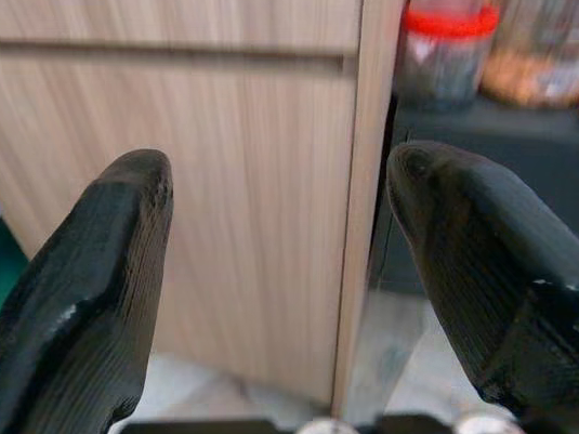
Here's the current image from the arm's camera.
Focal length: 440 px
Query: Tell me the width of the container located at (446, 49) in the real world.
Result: approximately 0.091 meters
